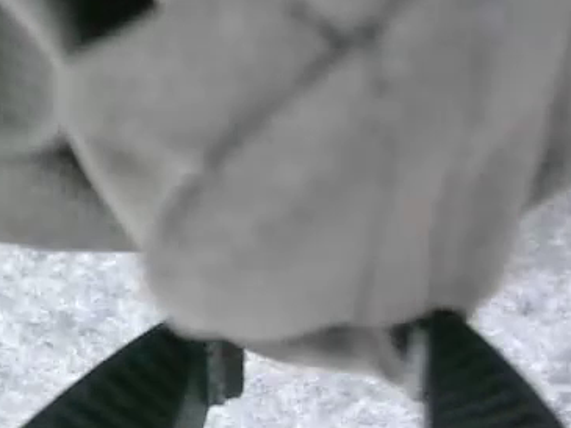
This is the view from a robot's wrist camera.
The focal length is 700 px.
**Question:** What's the straight distance from pixel (x=193, y=406) over to pixel (x=75, y=264) (millimeters)? A rough figure will do. Number only.
**Answer:** 49

**Question:** In the actual world, pixel (x=22, y=291) is how far from pixel (x=171, y=389) (millimeters)? A rough figure will do. Number only.
**Answer:** 61

**Question:** In the actual world, pixel (x=551, y=222) is how far from pixel (x=570, y=380) (millimeters)? A rough figure will do. Number only.
**Answer:** 44

**Question:** how much farther is pixel (x=22, y=291) compared to pixel (x=193, y=406)
(Unit: millimeters) A rough figure will do. Number only.
**Answer:** 41

**Question:** Which is the more faraway one, pixel (x=570, y=380) or pixel (x=471, y=386)?
**Answer:** pixel (x=570, y=380)

**Question:** how far away is pixel (x=75, y=264) from the camera in this shot
(Unit: millimeters) A rough figure will do. Number only.
**Answer:** 143

**Question:** Would you say pixel (x=171, y=389) is behind pixel (x=551, y=222), depth-wise, from the camera's view? True or false?
**Answer:** False.

